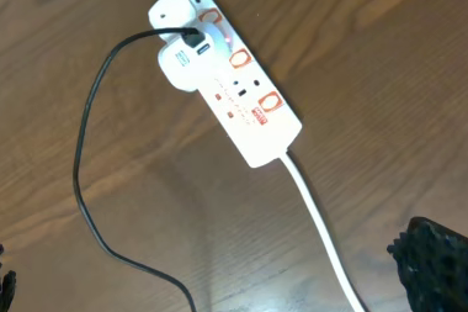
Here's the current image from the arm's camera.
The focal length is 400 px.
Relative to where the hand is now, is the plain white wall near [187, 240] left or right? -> not in this picture
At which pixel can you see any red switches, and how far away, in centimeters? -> [242, 59], 40.7 cm
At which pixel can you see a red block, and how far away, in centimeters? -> not in the image
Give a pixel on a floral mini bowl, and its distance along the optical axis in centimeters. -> can't see any floral mini bowl
